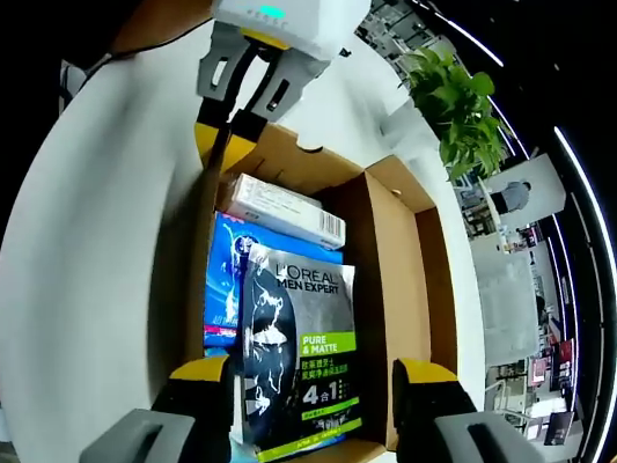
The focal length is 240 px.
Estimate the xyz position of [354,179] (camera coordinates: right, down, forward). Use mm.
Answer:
(53, -60, 273)

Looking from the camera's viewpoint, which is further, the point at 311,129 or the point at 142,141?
the point at 311,129

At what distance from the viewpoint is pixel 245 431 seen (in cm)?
11.8

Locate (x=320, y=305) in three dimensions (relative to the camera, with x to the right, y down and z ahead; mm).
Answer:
(10, 61, 197)

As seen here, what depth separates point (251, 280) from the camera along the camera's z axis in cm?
16.7

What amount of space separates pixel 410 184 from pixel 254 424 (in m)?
0.312

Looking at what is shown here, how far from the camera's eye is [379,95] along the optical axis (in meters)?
0.762

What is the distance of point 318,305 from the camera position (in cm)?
19.6

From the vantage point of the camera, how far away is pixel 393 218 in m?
0.287

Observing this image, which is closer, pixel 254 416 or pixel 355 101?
pixel 254 416

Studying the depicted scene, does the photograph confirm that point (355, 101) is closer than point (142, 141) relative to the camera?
No

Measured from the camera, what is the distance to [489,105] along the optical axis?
1.353 feet

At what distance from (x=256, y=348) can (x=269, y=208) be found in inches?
4.32

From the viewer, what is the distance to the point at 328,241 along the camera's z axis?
234 mm

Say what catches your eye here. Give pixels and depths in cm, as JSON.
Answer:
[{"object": "white table", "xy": [101, 258], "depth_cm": 15.0}, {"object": "potted plant", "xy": [454, 114], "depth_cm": 44.0}, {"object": "open cardboard shoe box", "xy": [384, 258], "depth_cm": 23.4}, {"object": "white carton", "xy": [286, 211], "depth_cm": 20.9}, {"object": "blue pack", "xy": [226, 287], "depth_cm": 15.8}]

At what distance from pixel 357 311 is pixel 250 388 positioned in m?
0.127

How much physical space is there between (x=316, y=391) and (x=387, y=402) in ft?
0.227

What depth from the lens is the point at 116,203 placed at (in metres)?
0.172
